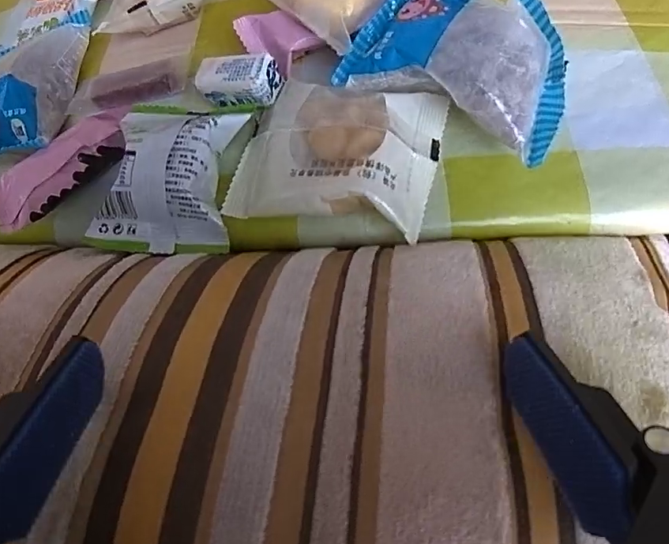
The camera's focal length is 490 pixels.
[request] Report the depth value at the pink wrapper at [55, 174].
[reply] About 6.8 in from the camera.
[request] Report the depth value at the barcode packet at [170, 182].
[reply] About 6.4 in from the camera.
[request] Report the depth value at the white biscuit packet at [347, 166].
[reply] About 6.4 in from the camera.
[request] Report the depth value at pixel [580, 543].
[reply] About 3.2 in from the camera.
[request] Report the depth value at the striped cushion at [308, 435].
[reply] About 4.3 in from the camera.
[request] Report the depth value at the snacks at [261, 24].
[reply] About 7.4 in from the camera.
